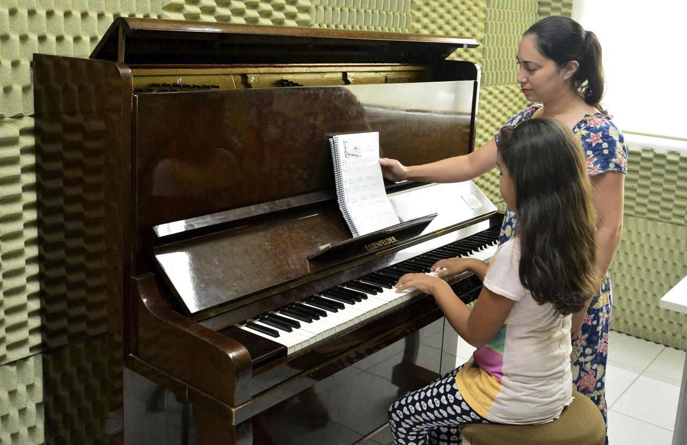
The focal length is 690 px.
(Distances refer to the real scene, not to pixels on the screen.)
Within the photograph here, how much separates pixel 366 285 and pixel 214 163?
63cm

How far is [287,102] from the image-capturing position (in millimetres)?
2195

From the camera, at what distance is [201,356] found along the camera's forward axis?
169 centimetres

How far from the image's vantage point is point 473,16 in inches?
157

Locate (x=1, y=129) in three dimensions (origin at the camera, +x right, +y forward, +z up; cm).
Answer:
(-97, 196, 26)

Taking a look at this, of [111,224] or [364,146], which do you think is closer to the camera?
[111,224]

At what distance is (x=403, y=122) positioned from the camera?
8.86 ft

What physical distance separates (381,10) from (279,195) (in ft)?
4.72

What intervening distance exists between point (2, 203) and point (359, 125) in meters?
1.19

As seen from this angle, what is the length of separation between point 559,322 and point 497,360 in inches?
8.0

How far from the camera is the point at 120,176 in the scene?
179 cm

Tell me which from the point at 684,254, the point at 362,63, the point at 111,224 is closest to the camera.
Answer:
the point at 111,224

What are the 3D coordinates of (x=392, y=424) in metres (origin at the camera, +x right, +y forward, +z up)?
(0.15, 2.17, -0.63)

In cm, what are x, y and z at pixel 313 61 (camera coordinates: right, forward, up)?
(-11, 261, 60)

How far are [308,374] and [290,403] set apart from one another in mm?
530

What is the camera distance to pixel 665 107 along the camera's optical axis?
434cm

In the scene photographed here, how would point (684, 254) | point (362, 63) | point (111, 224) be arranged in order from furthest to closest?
point (684, 254)
point (362, 63)
point (111, 224)

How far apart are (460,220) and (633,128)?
220 cm

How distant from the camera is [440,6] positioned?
12.1ft

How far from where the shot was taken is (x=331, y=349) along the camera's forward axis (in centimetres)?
195

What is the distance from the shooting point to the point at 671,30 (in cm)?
425

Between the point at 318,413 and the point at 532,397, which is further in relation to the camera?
the point at 318,413

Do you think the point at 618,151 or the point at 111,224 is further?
the point at 618,151
